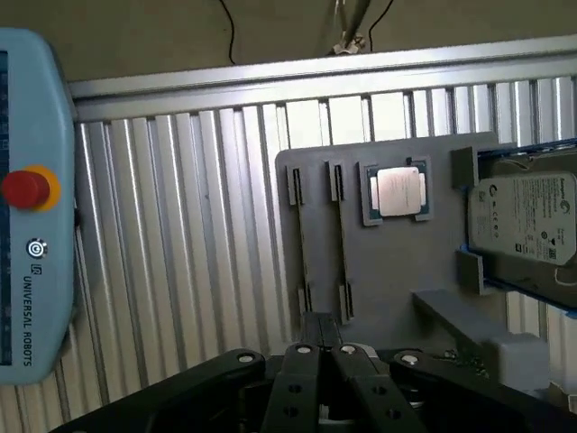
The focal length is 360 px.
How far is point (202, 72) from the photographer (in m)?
0.32

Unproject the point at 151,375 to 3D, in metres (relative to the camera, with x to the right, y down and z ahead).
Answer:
(-0.132, 0.150, 0.341)

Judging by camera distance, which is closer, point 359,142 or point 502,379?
point 502,379

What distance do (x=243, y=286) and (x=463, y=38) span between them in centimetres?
122.5

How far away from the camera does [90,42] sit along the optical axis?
1.15 meters

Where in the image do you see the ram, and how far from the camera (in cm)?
(342, 244), 33.1 cm

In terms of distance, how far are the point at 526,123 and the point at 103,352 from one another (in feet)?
1.51

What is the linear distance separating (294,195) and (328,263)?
0.07 meters

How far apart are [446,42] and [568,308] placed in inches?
46.66

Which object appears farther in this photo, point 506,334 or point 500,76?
point 500,76

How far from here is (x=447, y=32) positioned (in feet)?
3.79

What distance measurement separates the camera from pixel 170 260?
33.7cm

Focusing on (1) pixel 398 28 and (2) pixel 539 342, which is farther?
(1) pixel 398 28

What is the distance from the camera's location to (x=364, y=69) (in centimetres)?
32.9

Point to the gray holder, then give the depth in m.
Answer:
(397,271), 0.333 m

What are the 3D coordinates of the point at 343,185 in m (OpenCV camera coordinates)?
(0.048, -0.030, 0.303)

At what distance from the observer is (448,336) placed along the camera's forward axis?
339 mm

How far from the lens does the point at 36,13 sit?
1.14 meters

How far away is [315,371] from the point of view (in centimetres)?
9.5
